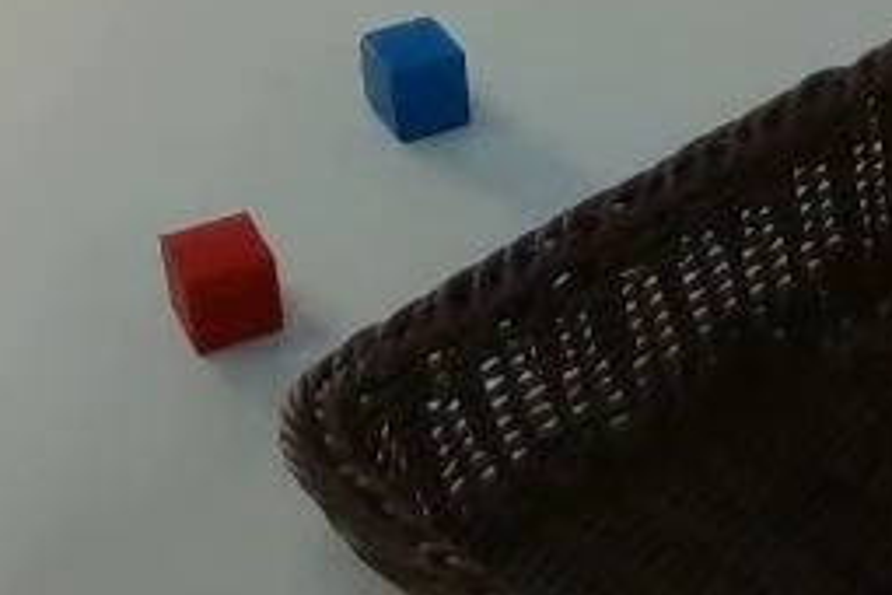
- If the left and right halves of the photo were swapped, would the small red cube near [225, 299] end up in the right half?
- yes
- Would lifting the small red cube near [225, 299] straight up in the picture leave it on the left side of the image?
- yes
